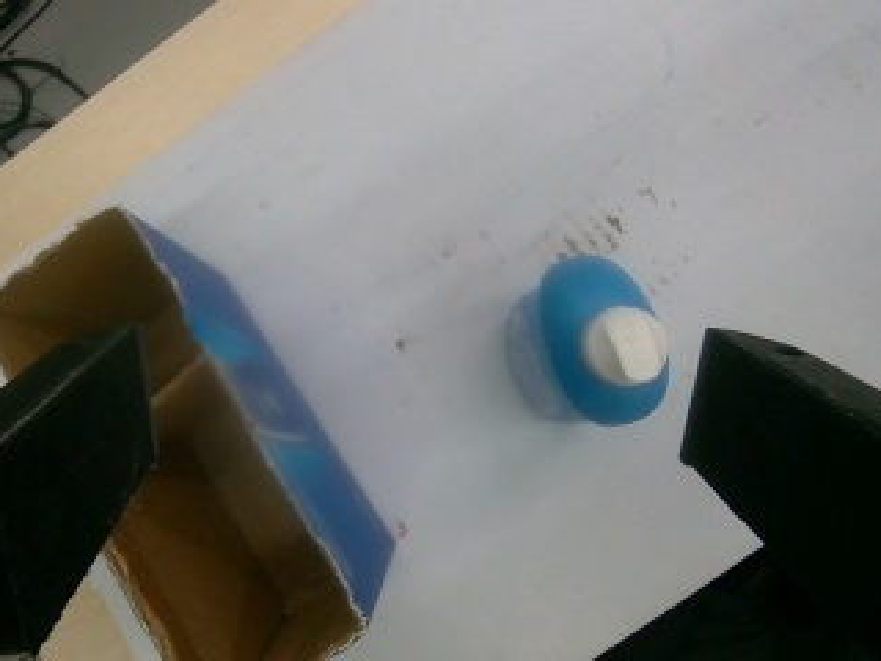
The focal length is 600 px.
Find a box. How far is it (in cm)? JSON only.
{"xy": [188, 455], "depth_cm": 44.5}
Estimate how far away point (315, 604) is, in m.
0.386
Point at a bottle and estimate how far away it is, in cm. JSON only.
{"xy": [596, 342], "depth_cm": 25.0}
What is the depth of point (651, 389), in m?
0.258
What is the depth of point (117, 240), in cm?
34.1
